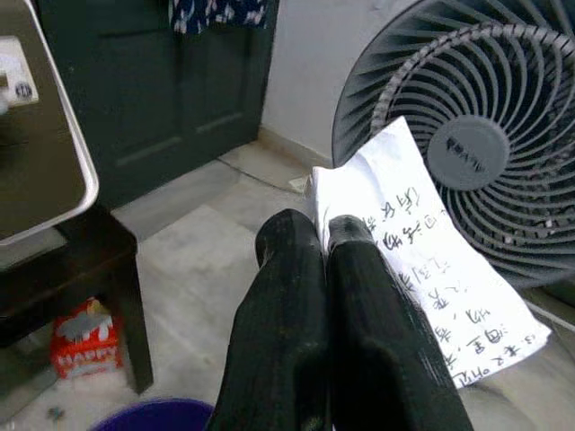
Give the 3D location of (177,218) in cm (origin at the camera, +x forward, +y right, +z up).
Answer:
(106.4, -32.1, -2.0)

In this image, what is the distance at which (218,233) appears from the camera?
41.23 inches

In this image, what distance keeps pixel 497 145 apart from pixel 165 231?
35.60 inches

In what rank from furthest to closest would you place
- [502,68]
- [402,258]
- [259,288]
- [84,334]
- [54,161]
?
[84,334], [54,161], [502,68], [402,258], [259,288]

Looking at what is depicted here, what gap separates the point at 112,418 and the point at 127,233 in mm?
224

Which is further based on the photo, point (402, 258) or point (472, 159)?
point (472, 159)

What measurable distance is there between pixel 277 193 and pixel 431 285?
3.707 ft

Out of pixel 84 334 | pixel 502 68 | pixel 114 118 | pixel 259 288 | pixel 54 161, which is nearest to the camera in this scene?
pixel 259 288

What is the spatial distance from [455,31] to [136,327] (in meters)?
0.601

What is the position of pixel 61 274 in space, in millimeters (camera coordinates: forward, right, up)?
(420, -262, -73)

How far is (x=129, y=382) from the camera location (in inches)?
28.27

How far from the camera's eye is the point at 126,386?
0.730 meters

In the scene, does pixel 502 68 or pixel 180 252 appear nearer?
pixel 502 68

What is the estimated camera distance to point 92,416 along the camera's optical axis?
0.685 meters

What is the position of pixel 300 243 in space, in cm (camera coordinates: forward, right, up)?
(8.0, 0.3, -0.7)

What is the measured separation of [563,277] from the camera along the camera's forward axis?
281 millimetres

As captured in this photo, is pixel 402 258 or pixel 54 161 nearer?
pixel 402 258

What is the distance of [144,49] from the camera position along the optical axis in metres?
0.906

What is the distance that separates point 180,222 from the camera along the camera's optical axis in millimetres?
1054

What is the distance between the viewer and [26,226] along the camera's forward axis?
0.342 metres

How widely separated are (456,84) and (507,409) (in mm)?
823

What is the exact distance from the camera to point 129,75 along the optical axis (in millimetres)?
905

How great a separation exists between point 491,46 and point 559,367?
0.954 m
